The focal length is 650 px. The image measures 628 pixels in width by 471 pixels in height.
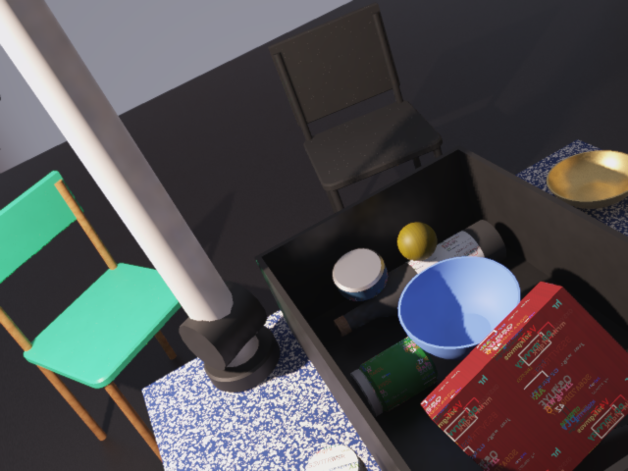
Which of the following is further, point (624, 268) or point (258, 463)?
point (258, 463)

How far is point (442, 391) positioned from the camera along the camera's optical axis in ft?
2.437

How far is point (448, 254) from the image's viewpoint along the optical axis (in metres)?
1.038

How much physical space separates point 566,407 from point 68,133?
698mm

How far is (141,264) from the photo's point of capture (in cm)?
310.1

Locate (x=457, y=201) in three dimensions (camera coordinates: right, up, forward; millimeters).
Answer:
(255, 60, 1147)

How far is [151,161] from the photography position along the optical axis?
4.071 meters

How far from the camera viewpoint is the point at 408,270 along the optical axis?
103.5 centimetres

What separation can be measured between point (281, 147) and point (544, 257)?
2.707 metres

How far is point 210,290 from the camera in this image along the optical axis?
38.85 inches

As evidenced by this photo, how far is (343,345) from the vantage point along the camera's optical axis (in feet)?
3.468

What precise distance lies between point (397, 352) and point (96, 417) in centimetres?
177.2

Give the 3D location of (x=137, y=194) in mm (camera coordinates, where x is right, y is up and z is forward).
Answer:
(-244, 56, 896)

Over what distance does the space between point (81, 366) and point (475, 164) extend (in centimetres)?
129.9

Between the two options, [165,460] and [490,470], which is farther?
[165,460]

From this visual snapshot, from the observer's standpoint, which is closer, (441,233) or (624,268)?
(624,268)

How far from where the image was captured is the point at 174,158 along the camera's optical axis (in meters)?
3.989
